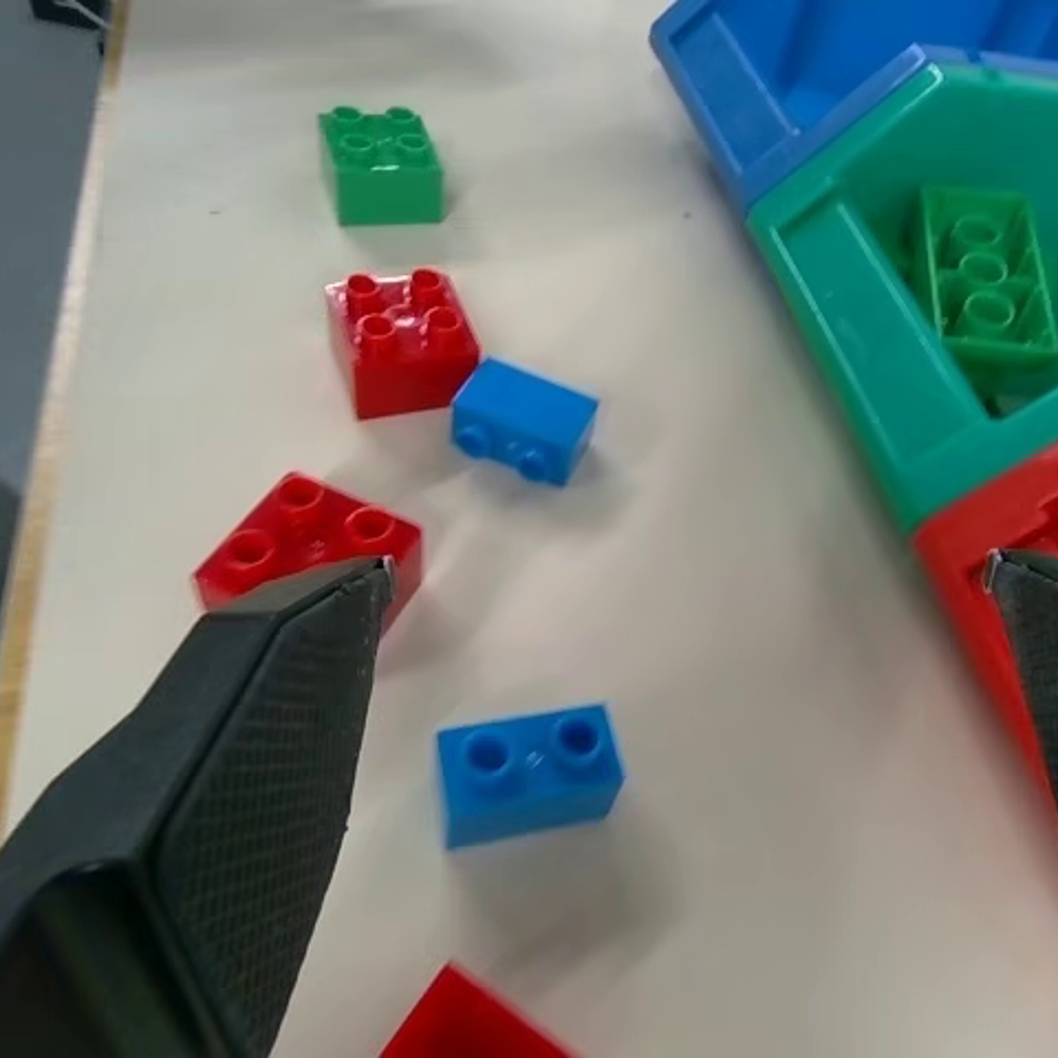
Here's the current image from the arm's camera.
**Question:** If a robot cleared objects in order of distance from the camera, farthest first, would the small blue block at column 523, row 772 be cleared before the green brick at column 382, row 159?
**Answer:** no

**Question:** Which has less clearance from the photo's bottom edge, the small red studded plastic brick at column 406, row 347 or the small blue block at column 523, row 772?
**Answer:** the small blue block

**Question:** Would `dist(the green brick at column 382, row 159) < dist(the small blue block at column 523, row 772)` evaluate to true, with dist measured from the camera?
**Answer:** no

